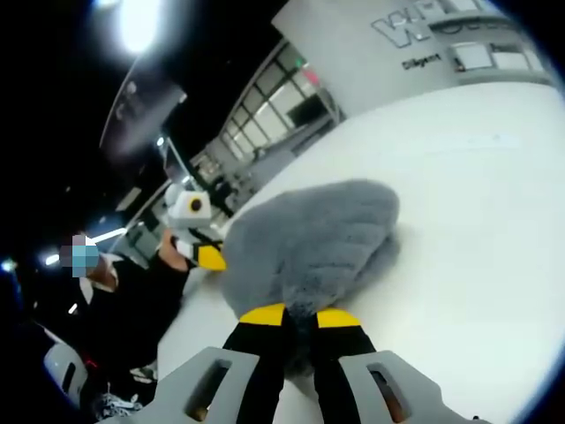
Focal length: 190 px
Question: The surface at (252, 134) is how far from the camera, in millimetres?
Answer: 4988 millimetres.

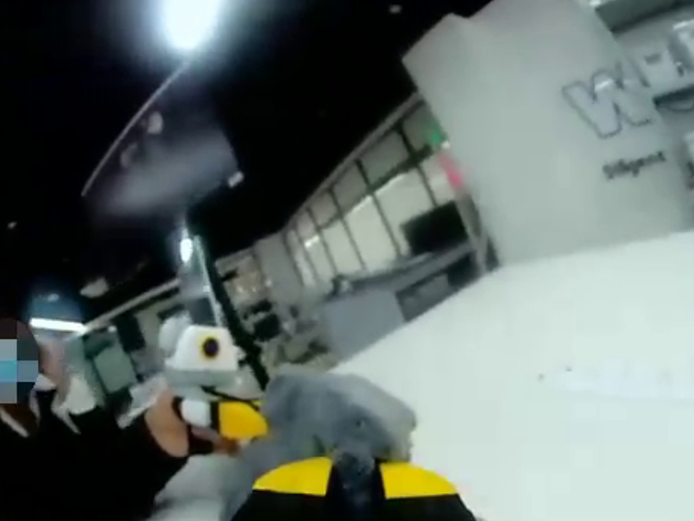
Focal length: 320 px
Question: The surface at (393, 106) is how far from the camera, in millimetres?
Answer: 3568 millimetres.

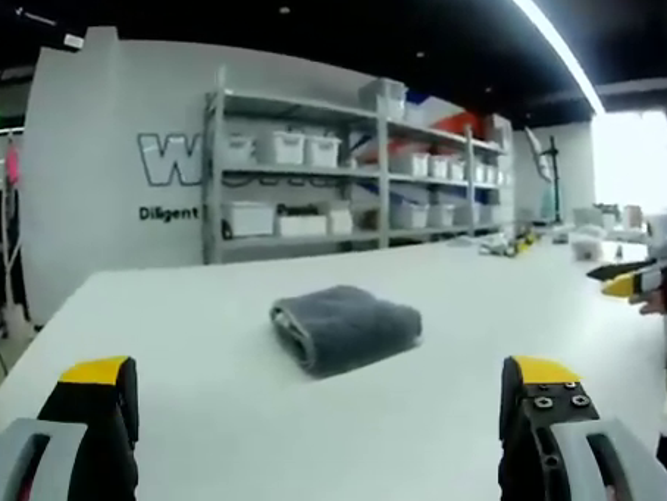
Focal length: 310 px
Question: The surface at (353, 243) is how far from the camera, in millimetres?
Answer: 3426 millimetres.

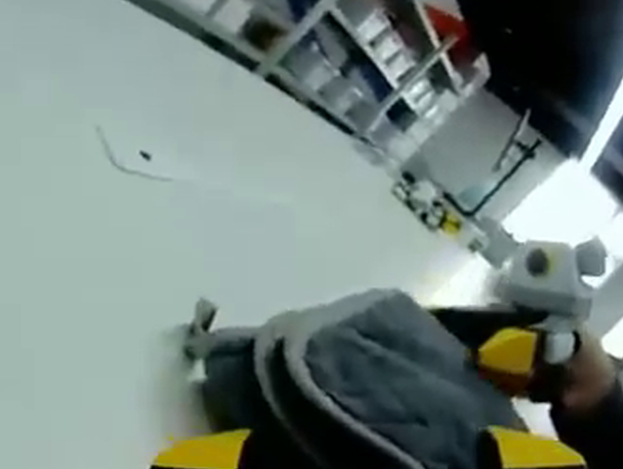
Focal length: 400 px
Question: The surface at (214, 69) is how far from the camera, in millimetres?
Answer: 722 millimetres.

